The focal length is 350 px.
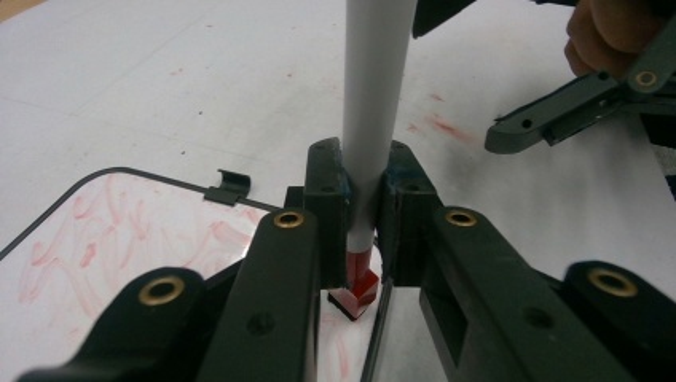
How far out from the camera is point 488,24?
12.01 inches

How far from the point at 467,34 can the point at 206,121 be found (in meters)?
0.227

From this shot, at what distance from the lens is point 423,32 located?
15.6 centimetres

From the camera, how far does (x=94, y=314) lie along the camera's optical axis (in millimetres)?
131

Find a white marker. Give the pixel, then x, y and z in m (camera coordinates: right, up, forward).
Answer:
[375,120], at (0.008, 0.016, 0.078)

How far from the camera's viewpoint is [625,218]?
6.64 inches

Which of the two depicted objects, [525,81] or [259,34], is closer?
[525,81]

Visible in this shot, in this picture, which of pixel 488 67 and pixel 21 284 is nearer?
pixel 21 284

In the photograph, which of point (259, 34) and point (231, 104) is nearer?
point (231, 104)

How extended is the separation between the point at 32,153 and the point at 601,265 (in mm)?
257

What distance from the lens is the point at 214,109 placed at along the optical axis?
222 mm

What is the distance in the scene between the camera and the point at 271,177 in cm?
18.3

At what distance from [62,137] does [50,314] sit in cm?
11.8

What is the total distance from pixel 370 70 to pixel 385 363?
0.338ft

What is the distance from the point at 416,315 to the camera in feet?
0.446

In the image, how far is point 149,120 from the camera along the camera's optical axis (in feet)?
0.701

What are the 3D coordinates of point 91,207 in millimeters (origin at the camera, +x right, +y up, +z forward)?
(-118, -8, 165)

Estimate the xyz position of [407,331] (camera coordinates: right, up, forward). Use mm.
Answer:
(26, -54, 132)
